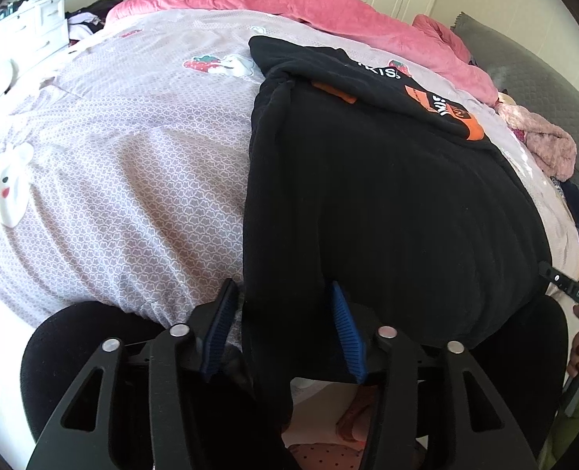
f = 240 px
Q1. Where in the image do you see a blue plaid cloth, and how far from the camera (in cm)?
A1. blue plaid cloth not visible

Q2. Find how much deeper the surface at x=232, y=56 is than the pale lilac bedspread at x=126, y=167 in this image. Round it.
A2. 13 centimetres

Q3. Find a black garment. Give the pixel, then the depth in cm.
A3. x=380, y=213, 13 centimetres

